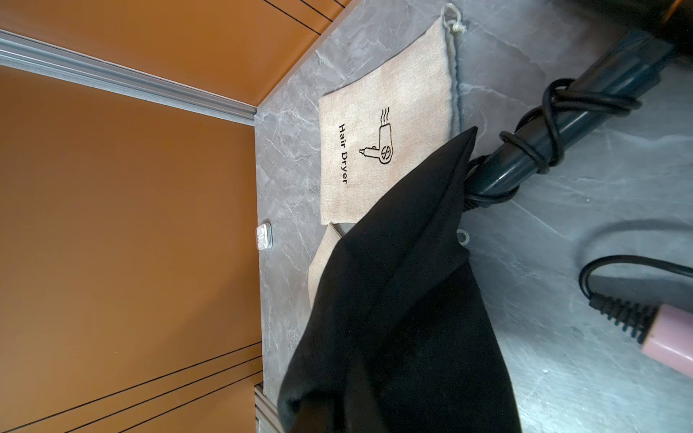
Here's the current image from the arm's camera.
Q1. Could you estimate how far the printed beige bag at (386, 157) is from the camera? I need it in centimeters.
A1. 33.1

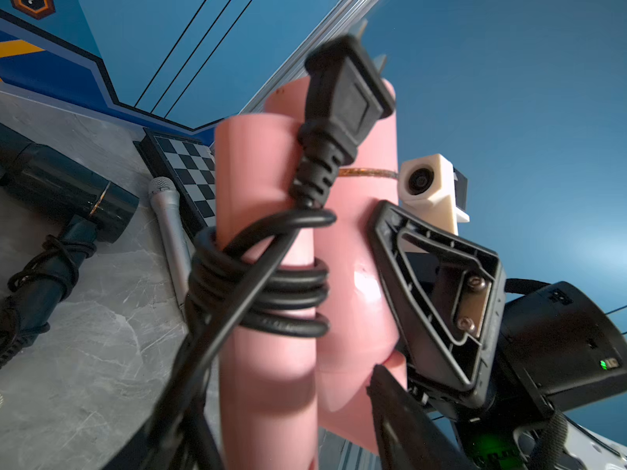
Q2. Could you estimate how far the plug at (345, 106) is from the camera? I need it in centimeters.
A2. 7.5

